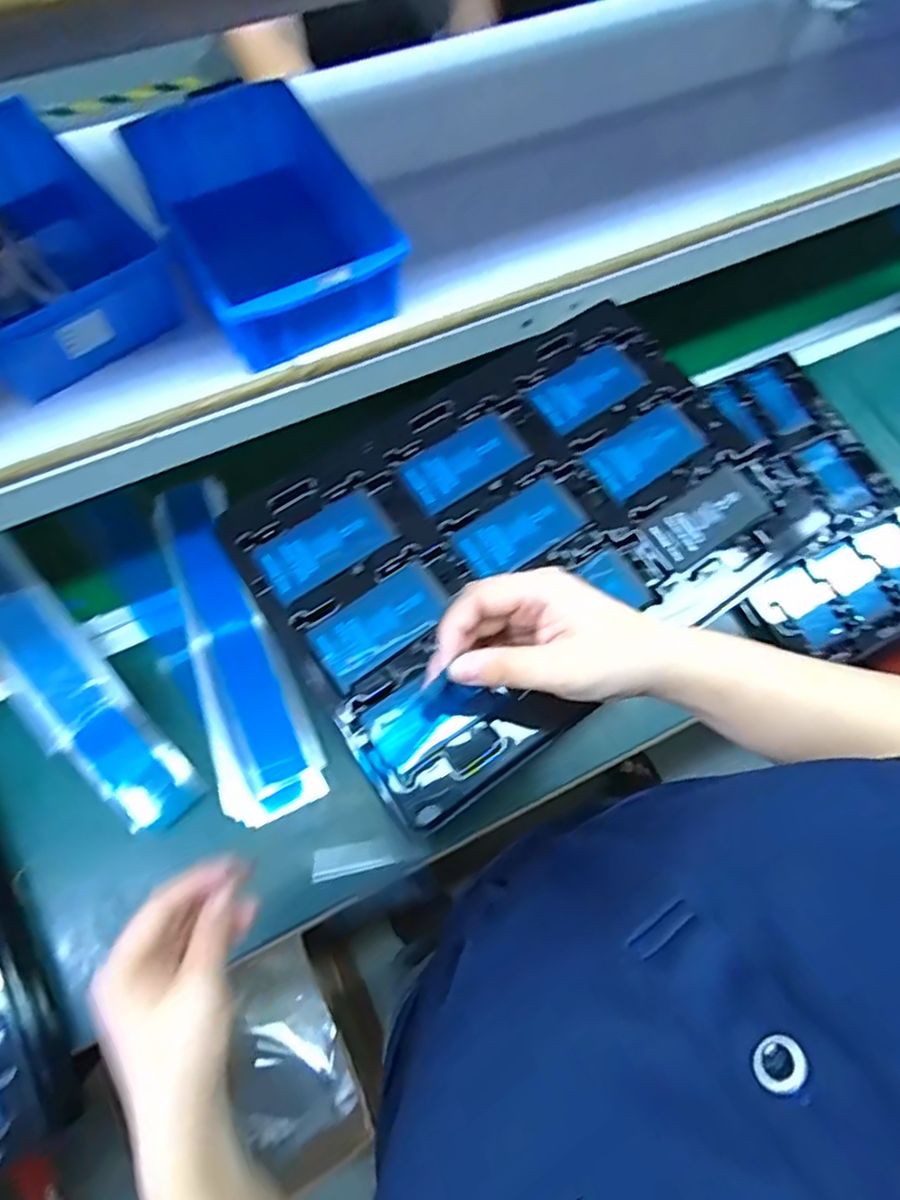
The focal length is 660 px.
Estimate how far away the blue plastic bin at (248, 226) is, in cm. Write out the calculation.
Endpoints: (214, 93), (338, 339)
Actual span: about 19.8 cm
Apparent span = sqrt((338 - 214)^2 + (339 - 93)^2) = 275 px
Depth = focal length * actual span / apparent span = 660 * 19.8 / 275 = 47.5 cm
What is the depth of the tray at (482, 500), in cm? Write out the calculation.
Endpoints: (304, 685), (716, 413)
Actual span: about 31.9 cm
Apparent span = sqrt((716 - 304)^2 + (685 - 413)^2) = 494 px
Depth = focal length * actual span / apparent span = 660 * 31.9 / 494 = 42.6 cm
